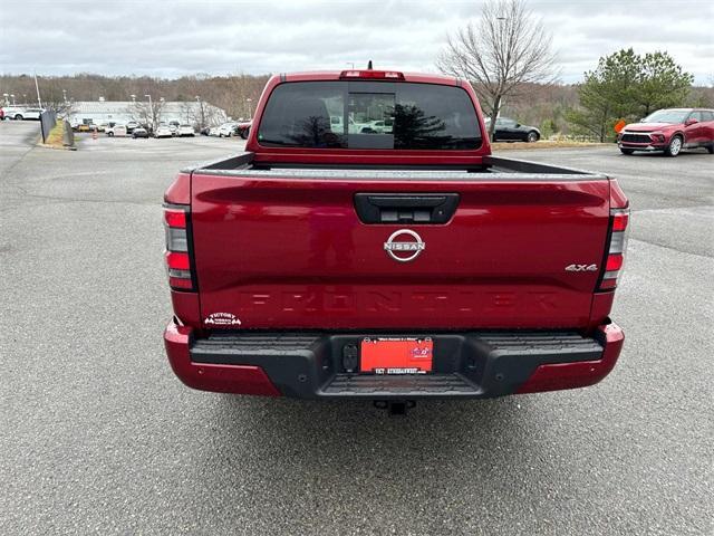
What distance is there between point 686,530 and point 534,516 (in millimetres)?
651

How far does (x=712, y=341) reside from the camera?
411cm

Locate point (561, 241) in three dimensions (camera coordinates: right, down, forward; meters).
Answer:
(0.90, -0.11, 2.13)

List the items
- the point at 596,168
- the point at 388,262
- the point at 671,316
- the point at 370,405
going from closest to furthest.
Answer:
the point at 388,262 < the point at 370,405 < the point at 671,316 < the point at 596,168

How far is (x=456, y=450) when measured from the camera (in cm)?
272

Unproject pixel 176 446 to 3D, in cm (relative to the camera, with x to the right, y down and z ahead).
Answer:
(-101, 99, 272)

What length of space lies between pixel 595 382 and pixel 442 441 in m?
0.91

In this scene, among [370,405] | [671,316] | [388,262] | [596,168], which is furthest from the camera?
[596,168]

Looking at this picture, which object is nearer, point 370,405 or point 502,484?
point 502,484

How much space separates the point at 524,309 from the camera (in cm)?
223

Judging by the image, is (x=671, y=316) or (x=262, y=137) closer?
(x=262, y=137)

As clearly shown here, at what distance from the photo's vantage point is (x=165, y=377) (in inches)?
135

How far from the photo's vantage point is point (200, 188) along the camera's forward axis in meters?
2.04

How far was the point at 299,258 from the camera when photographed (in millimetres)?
2096

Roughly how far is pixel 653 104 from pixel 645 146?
21.2 m

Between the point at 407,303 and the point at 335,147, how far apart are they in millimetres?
1833

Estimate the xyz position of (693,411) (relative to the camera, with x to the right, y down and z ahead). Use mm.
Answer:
(2141, 913, 3100)

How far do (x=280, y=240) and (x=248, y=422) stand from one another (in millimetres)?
1410

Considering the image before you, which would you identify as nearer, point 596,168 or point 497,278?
point 497,278

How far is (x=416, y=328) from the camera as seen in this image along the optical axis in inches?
89.0

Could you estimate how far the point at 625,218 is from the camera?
2.17 m

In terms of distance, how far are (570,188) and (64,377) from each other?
3.43m

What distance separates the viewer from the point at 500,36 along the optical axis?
27250 mm
